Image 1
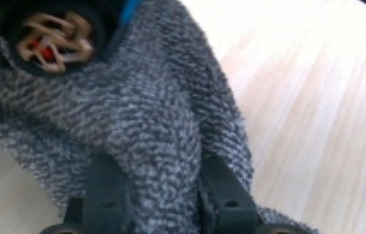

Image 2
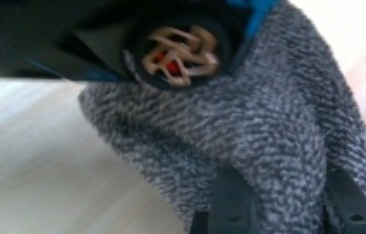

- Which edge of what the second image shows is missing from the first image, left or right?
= left
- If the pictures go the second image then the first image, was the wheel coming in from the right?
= yes
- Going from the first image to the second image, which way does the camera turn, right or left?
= left
